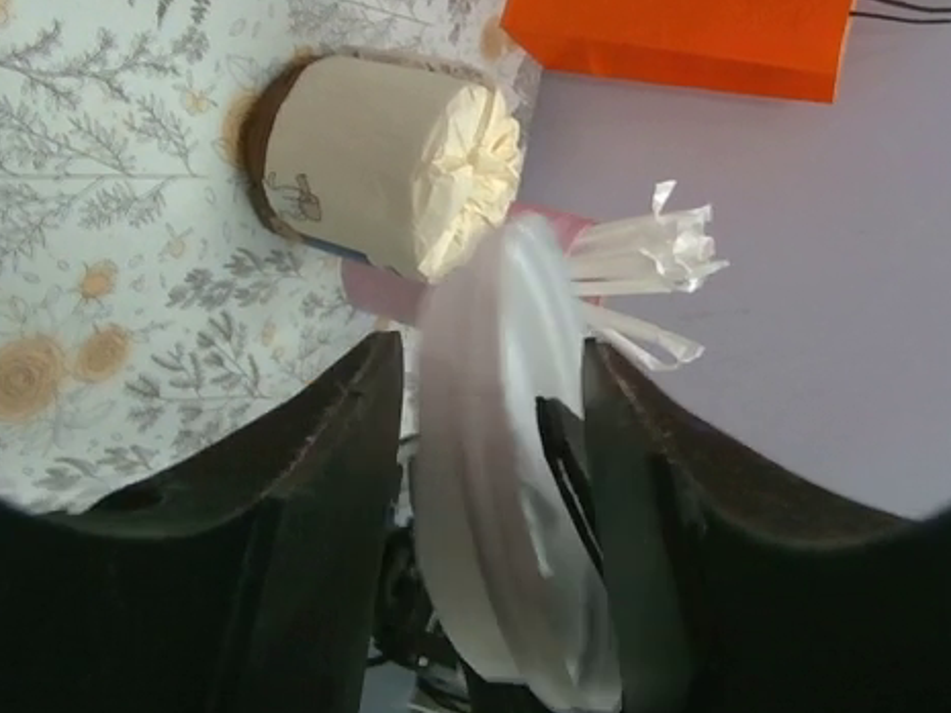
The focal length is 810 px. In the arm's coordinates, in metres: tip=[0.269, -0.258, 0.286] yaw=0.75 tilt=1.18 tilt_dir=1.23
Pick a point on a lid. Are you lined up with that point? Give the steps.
Lid: at (516, 587)
Spot straight below the gripper: (480, 351)
Gap right in the picture ≈ -0.023 m, after correcting for the viewing angle (in raw pixels, the point is right of the landing spot)
Gap up in the picture ≈ -0.029 m
Picture right, in the arm's axes = (cos(yaw), sin(yaw)) = (cos(0.75), sin(0.75)) = (0.732, 0.682)
Picture up, in the arm's axes = (-sin(yaw), cos(yaw)) = (-0.682, 0.732)
Move = gap right * picture right + gap up * picture up = -0.023 * (0.732, 0.682) + (-0.029) * (-0.682, 0.732) = (0.003, -0.037) m
Target = tip + move = (0.269, -0.258) + (0.003, -0.037) = (0.272, -0.295) m
Length of the move = sqrt(0.003^2 + (-0.037)^2) = 0.037 m
Lined up (within 0.02 m)? 0.037 >= 0.02, so no
